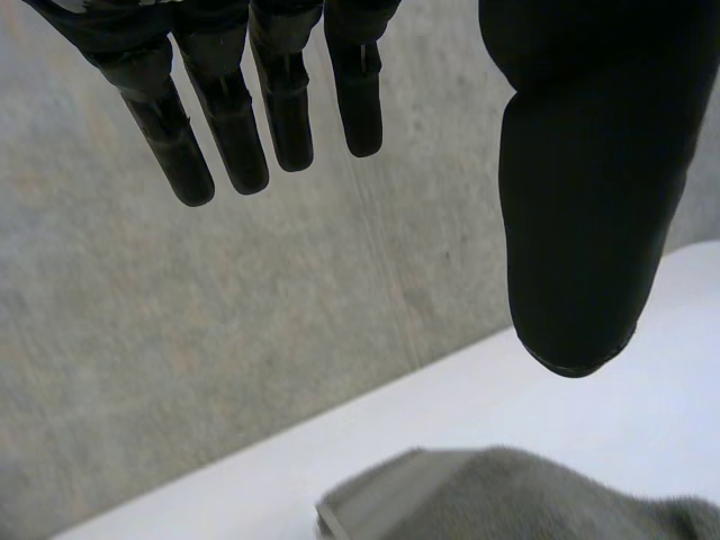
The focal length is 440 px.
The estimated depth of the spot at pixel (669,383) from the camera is 45.0 centimeters.
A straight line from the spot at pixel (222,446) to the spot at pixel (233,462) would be 3.4 centimeters long.
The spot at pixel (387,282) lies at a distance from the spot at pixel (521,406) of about 25.6 centimeters.
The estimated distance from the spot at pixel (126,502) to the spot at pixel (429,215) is 56.4 centimeters.
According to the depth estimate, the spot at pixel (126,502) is 55.3 centimeters from the camera.
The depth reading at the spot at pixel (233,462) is 56.8 centimeters.
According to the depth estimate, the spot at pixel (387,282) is 65.8 centimeters from the camera.
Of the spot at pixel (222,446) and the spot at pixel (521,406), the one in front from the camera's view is the spot at pixel (521,406).
